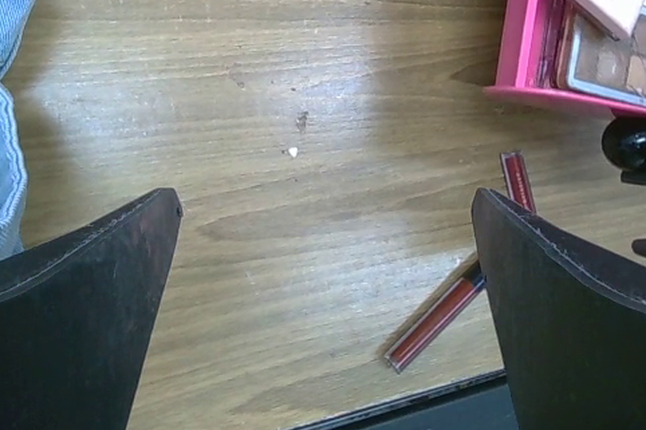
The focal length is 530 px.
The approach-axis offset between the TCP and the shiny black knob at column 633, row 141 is 89 mm.
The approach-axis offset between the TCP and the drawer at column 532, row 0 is 121 mm.
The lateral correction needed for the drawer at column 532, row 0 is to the right.
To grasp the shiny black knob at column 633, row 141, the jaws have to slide right.
